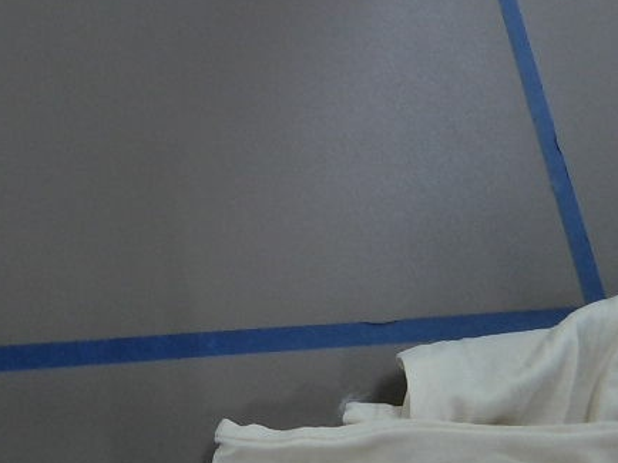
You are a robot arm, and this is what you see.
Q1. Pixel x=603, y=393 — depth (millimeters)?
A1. 264mm.

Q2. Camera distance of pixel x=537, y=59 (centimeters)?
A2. 34.1cm.

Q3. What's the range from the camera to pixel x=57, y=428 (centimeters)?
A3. 24.7cm.

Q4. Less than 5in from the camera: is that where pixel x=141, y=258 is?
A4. No.

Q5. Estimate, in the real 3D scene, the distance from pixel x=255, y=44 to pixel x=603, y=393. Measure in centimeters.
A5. 21.5cm.

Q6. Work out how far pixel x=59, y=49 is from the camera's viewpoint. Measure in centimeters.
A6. 30.7cm.

